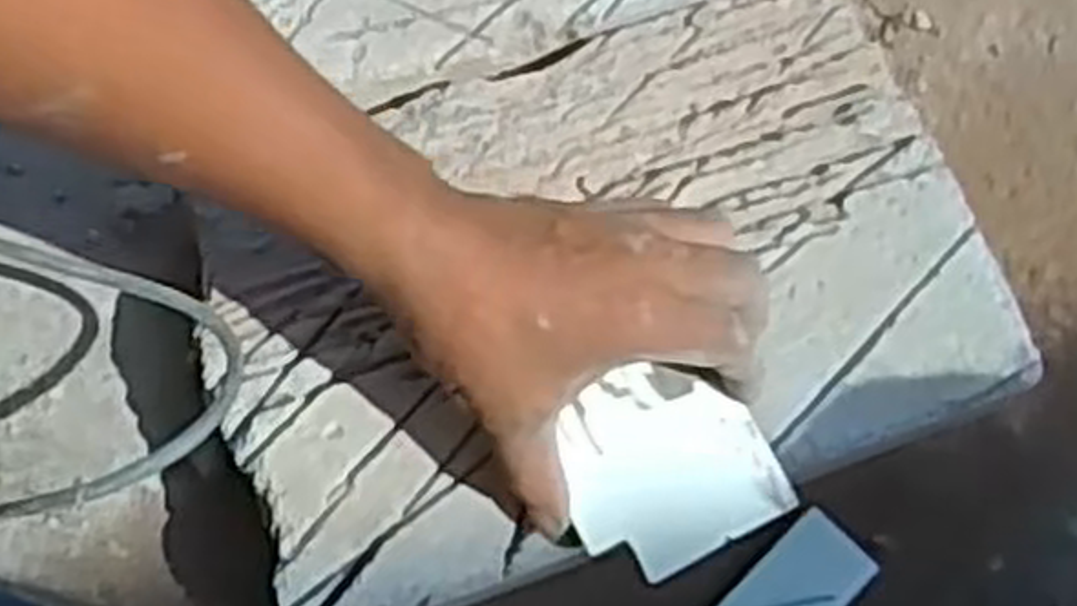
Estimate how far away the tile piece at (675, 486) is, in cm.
49.8
